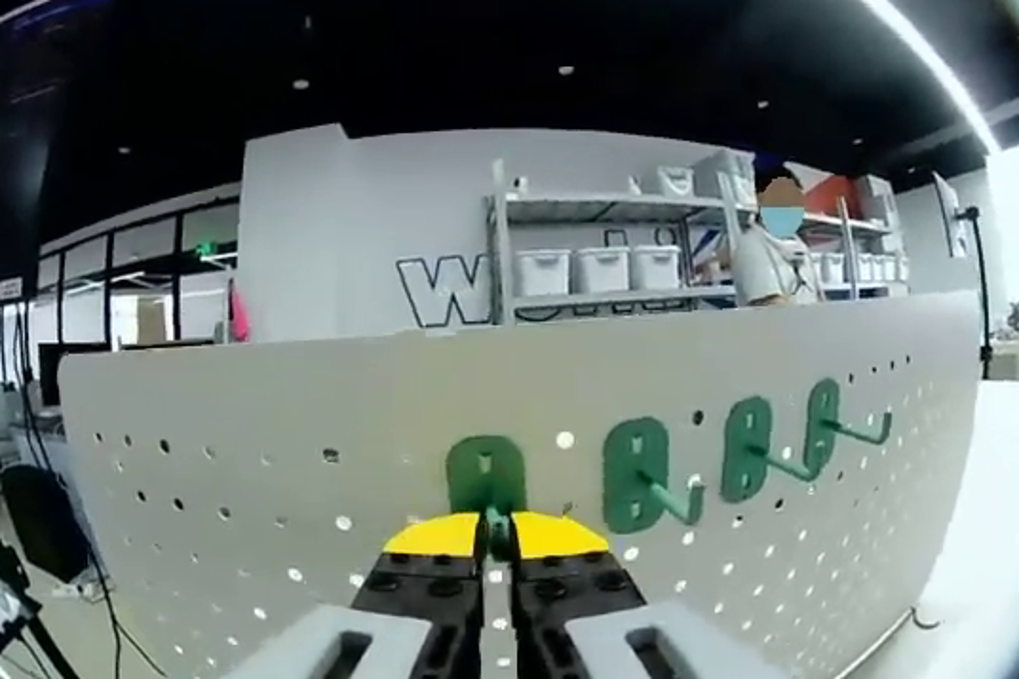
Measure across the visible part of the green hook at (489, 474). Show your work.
Real size ≈ 2.5 cm
Edges: (445, 474), (523, 474)
Apparent size = 523 - 445 = 78 px
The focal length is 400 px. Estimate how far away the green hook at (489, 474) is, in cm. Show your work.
Distance from the camera = focal length × real size / apparent size = 400 × 2.5 / 78 = 12.8 cm
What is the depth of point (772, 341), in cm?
13.2
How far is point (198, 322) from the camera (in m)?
2.889
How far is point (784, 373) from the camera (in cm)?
13.3
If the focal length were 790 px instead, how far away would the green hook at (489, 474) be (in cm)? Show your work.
Distance from the camera = focal length × real size / apparent size = 790 × 2.5 / 78 = 25.3 cm
